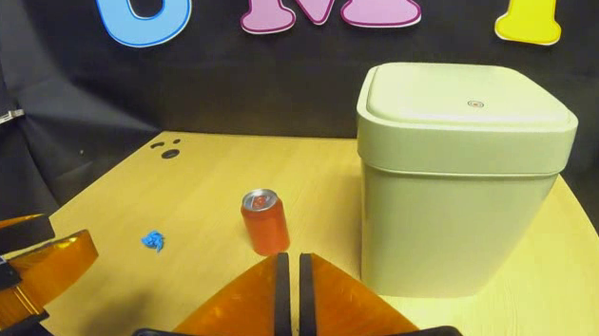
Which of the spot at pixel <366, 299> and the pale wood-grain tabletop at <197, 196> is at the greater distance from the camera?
pale wood-grain tabletop at <197, 196>
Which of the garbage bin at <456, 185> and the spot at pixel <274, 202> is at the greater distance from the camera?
spot at pixel <274, 202>
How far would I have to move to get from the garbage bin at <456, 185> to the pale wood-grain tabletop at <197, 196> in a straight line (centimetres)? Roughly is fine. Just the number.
55
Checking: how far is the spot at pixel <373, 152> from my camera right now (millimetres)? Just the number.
248
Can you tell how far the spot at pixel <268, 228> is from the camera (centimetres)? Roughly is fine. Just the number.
44
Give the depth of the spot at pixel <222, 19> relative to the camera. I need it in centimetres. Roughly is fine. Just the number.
57
